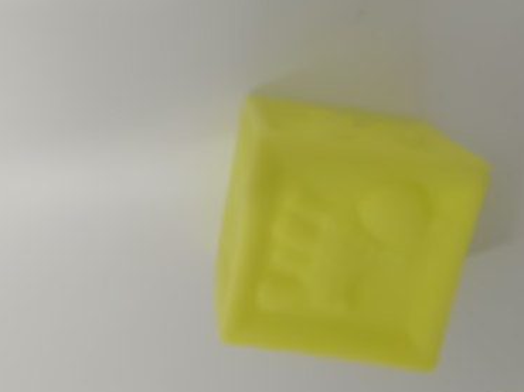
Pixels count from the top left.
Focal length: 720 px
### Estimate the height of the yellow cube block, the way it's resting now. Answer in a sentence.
As it sits, the yellow cube block is 5.5 centimetres tall.

